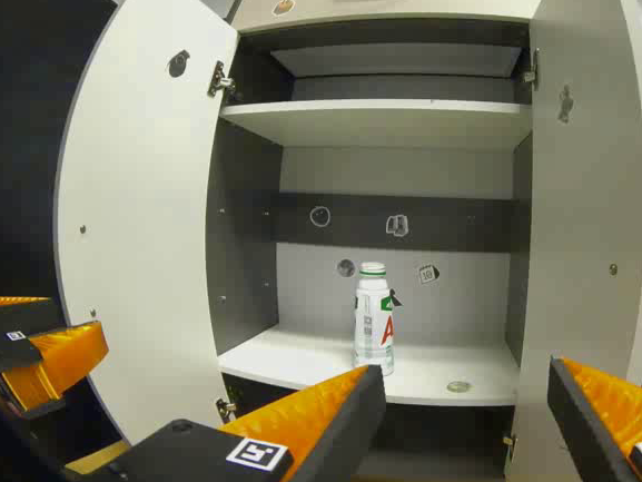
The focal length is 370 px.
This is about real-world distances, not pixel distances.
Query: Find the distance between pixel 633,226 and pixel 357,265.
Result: About 0.632 m, straight-line.
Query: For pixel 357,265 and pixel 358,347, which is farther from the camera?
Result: Pixel 357,265 is the farther one.
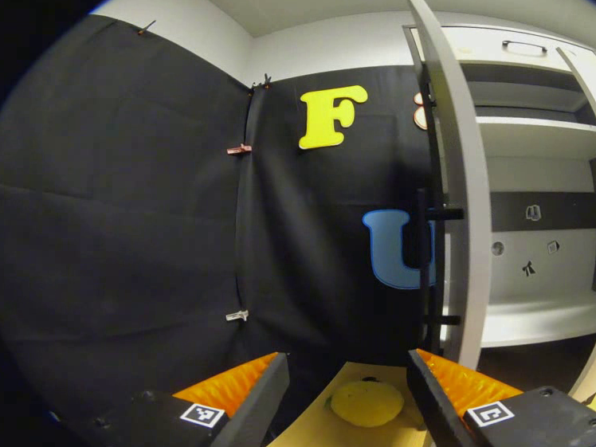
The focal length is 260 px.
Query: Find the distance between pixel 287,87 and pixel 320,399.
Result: About 1.452 m, straight-line.
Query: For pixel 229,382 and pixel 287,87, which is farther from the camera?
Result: Pixel 287,87 is the farther one.
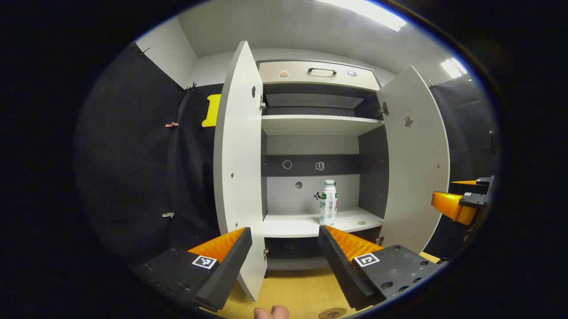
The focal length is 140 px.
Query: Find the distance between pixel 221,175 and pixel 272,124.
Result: About 0.404 m, straight-line.
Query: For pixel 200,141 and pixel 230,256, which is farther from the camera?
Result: Pixel 200,141 is the farther one.
